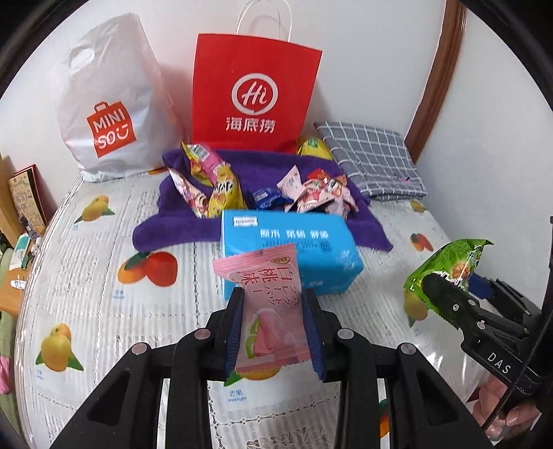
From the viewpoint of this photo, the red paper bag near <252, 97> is 323 mm away.
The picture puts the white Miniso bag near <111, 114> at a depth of 234 mm.
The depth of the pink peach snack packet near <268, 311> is 104 mm.
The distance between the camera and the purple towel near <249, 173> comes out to 401 mm.
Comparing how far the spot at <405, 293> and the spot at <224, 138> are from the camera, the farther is the spot at <224, 138>.
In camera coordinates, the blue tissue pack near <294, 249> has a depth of 129 mm.
